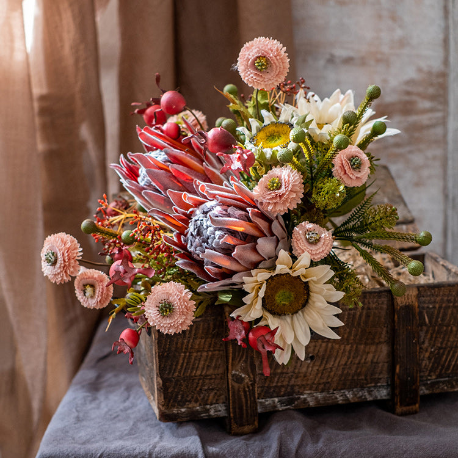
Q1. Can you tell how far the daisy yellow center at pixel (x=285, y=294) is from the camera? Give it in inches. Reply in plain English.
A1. The depth is 32.1 in.

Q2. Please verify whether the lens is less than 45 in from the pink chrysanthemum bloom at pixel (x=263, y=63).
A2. yes

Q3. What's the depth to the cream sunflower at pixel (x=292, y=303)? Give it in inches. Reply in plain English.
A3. I'd estimate 32.4 in.

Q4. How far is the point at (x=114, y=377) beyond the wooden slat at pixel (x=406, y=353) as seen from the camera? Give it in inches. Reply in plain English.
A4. About 6.8 in further away.

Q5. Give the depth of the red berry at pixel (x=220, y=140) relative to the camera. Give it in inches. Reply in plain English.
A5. Around 32.8 in.

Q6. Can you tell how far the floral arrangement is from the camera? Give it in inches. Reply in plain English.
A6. Somewhere near 31.4 in.

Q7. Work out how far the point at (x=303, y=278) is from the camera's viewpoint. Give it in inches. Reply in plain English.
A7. Maybe 31.9 in.

